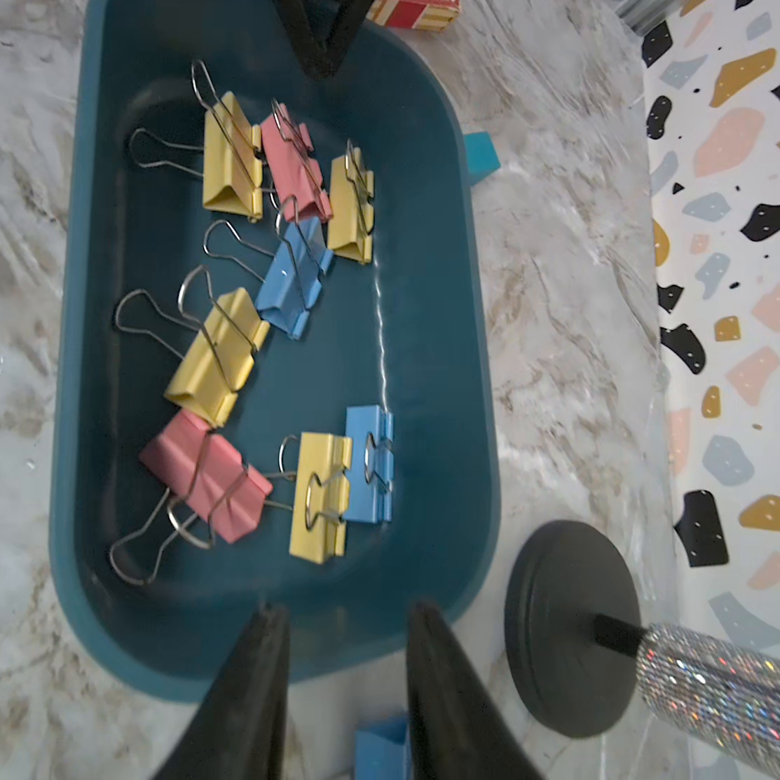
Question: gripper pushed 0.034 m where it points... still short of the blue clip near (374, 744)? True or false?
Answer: True

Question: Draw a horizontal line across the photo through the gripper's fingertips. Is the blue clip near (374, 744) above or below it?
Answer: In the photo, the blue clip near (374, 744) is below the gripper's fingertips.

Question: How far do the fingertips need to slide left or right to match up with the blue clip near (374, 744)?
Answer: Roughly 0.4 in to the right for the blue clip near (374, 744).

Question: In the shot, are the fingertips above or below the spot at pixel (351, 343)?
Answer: The fingertips appear below the spot at pixel (351, 343) in the shot.

